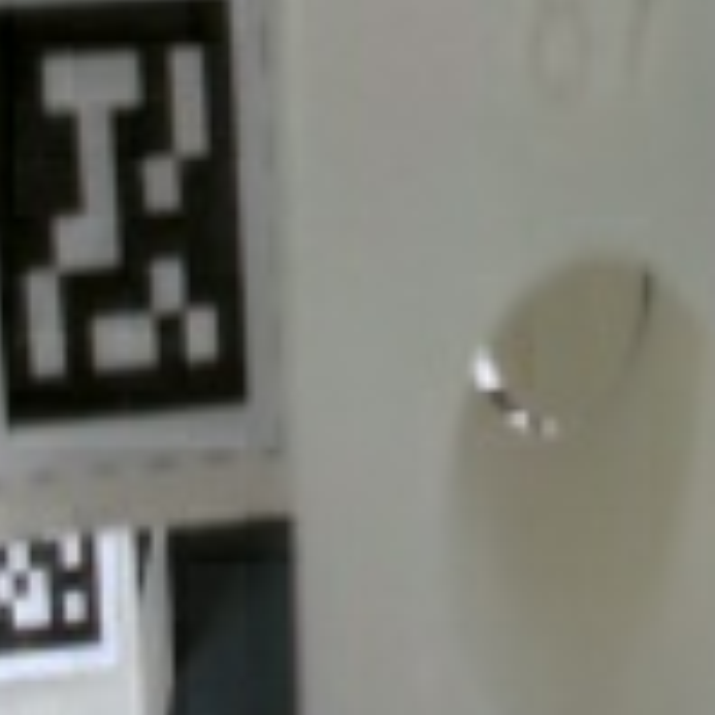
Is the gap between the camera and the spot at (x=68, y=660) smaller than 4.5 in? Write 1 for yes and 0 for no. 0
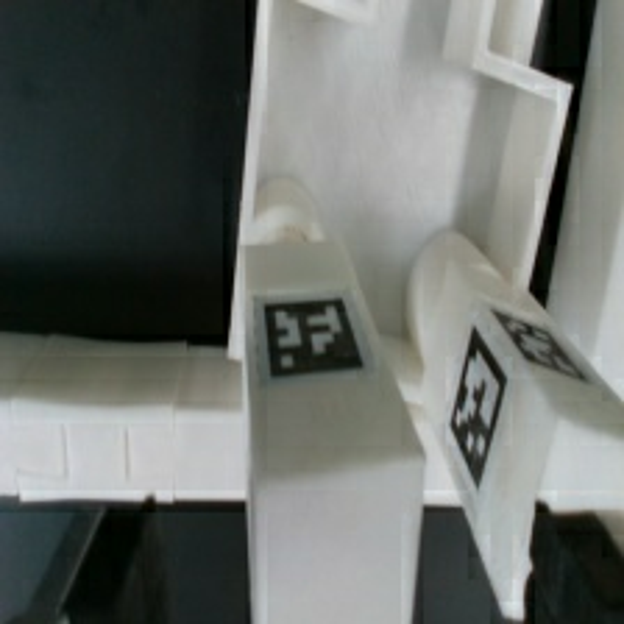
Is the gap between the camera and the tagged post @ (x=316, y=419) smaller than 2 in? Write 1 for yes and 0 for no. 0
